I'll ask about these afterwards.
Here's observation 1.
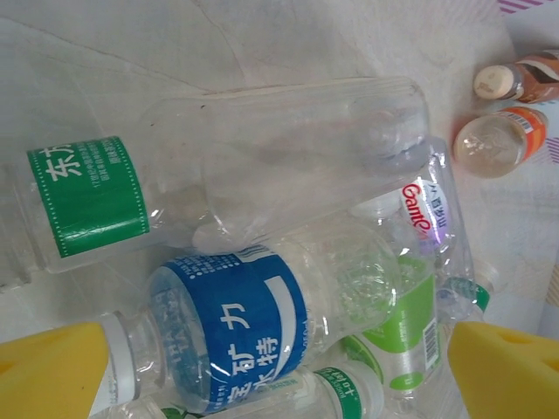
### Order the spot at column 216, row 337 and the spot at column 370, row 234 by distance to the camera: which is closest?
the spot at column 216, row 337

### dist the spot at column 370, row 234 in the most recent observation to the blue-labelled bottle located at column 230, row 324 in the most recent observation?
about 4.2 in

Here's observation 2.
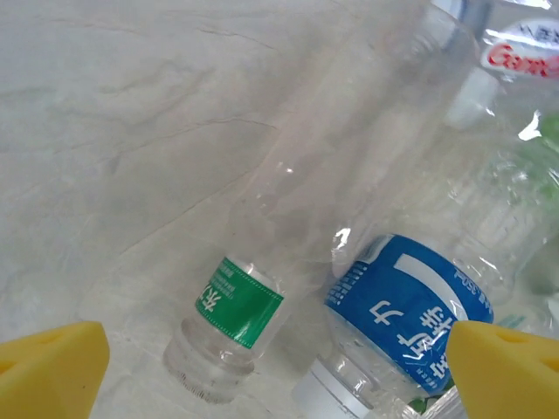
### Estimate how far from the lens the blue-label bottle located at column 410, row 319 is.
about 5.3 in

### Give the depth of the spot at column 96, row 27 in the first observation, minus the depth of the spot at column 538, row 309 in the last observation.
-2.5 in

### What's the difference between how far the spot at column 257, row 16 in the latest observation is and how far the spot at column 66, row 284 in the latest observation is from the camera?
about 1.4 in

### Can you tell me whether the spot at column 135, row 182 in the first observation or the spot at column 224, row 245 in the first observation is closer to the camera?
the spot at column 135, row 182 in the first observation

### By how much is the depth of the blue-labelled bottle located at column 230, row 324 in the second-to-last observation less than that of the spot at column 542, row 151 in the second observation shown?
1.7 in

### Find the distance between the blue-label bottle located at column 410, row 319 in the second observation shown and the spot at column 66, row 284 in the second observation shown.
about 7.0 in

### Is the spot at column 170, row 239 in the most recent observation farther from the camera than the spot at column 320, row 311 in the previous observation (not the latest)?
yes

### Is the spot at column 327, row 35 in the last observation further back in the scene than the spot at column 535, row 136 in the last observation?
yes

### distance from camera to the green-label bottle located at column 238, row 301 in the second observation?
about 5.8 in

